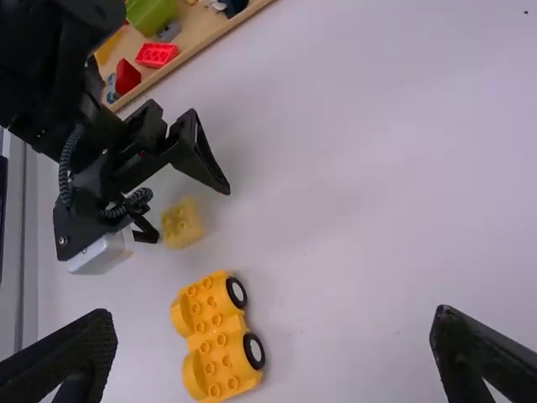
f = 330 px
**Moving the gripper left: does that take it toward the yellow car? (Y/N)**
Y.

**so is the block at [183, 228] within 50 cm of the fingertips in a straight line or what? (Y/N)**
Y.

**Would you say my fingertips are to the right of the dark wheel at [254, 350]? (Y/N)**
Y.

